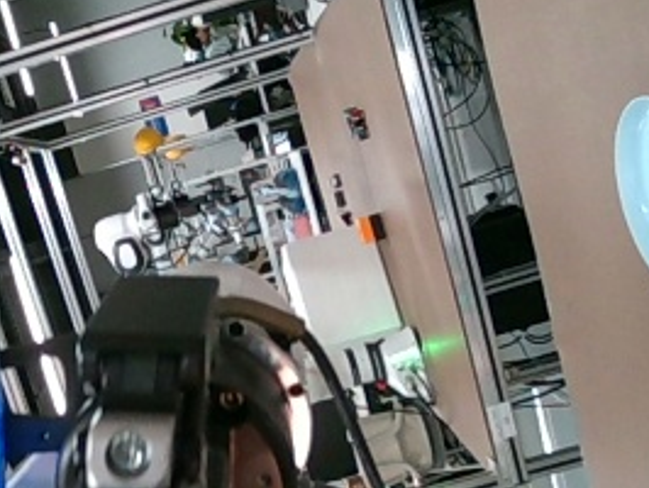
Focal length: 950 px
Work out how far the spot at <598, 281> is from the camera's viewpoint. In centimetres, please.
118.9

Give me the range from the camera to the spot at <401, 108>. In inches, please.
84.1

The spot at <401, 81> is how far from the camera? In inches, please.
81.5

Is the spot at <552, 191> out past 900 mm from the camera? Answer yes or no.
Yes

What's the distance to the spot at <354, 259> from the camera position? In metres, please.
3.018

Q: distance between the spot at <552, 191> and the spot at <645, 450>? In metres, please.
0.348

